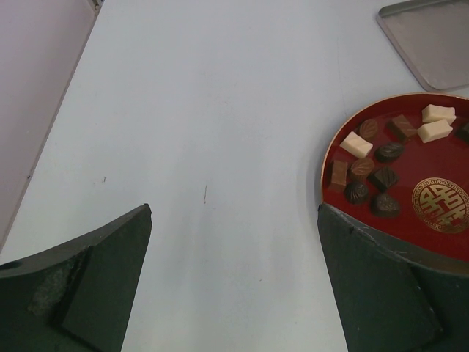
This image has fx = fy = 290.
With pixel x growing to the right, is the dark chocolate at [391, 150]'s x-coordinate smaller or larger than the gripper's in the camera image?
Larger.
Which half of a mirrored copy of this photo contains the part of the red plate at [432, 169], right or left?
Left.
